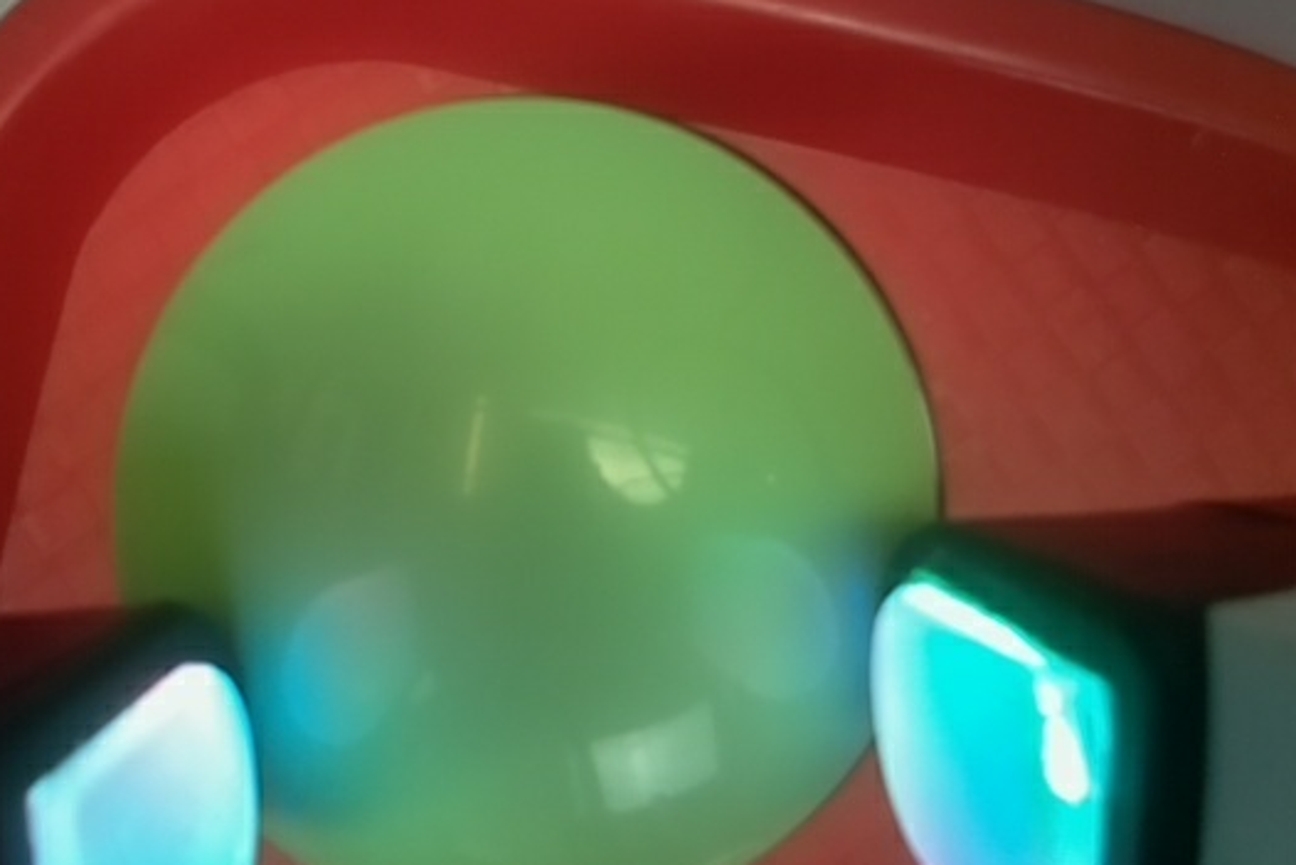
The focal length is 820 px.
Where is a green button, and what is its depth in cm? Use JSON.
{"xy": [523, 499], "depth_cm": 6.5}
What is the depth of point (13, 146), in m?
0.090
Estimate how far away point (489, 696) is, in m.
0.063
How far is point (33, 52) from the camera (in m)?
0.089
